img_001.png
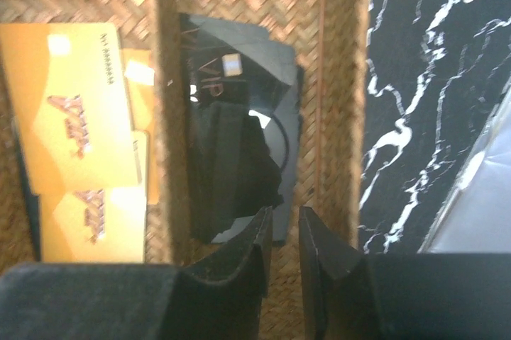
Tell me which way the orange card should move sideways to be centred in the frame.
right
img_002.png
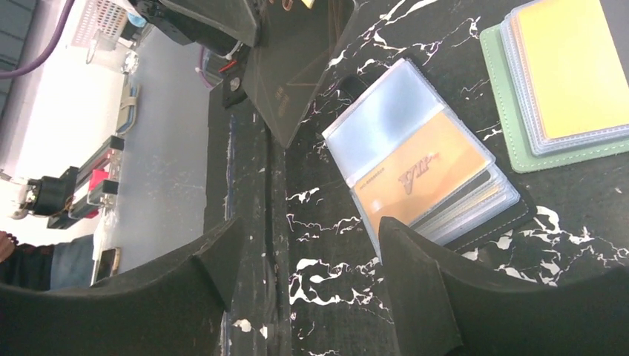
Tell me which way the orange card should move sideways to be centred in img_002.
left
